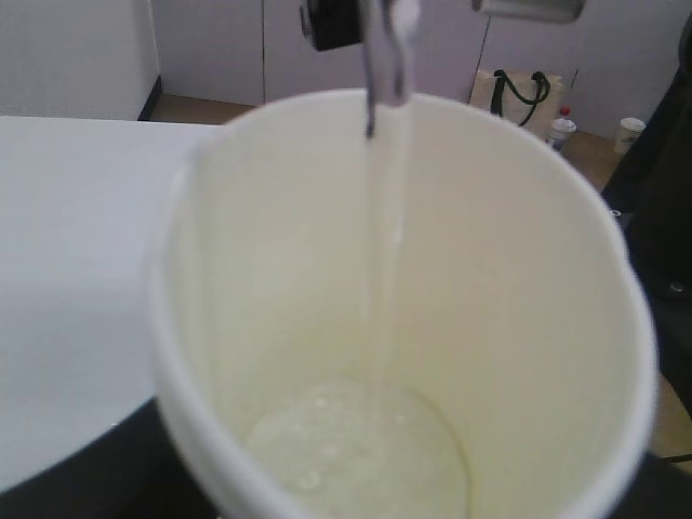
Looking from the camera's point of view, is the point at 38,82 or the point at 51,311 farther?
the point at 38,82

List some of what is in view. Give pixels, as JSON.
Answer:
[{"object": "water", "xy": [381, 293]}]

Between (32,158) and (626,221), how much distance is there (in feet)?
1.352

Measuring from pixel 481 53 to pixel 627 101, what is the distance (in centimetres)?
63.4

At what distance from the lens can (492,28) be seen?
1.874 metres

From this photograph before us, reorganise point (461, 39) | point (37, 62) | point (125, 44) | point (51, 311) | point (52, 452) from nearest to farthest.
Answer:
1. point (52, 452)
2. point (51, 311)
3. point (37, 62)
4. point (125, 44)
5. point (461, 39)

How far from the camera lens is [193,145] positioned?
433mm

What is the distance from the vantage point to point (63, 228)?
0.335m

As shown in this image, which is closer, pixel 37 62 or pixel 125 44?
pixel 37 62

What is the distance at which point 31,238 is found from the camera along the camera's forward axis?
0.325 metres

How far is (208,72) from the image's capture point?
1818 millimetres

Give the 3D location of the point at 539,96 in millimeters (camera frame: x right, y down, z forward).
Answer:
(715, -538, 1985)

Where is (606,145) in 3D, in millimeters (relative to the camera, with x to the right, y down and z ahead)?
(1034, -384, 2135)

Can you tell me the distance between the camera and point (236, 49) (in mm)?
1761

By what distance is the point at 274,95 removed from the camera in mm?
1862

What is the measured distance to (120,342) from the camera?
0.272m

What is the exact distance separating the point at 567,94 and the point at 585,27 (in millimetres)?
250

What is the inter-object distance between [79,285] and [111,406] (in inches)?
3.40
